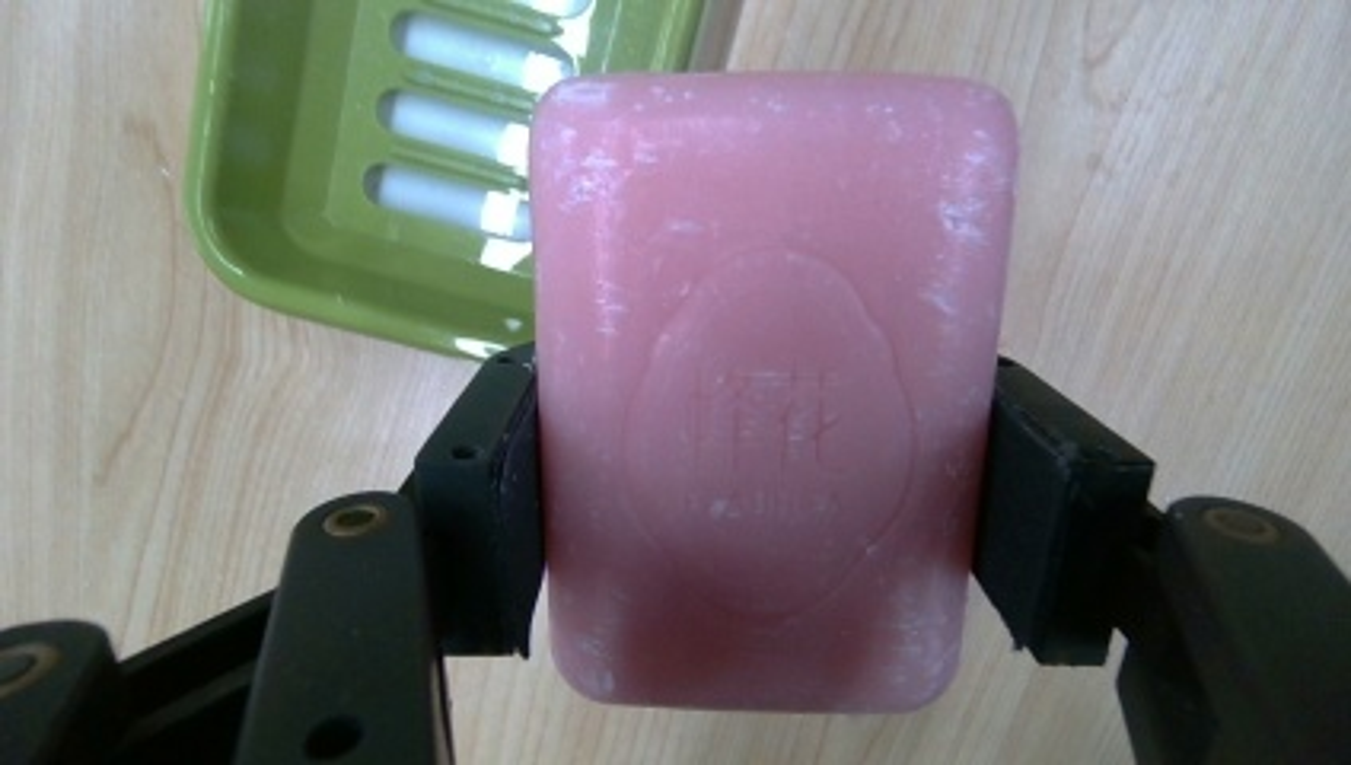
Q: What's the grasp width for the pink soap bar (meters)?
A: 0.046 m.
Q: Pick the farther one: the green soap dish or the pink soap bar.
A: The green soap dish.
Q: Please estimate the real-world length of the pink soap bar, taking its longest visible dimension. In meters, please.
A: 0.067 m.
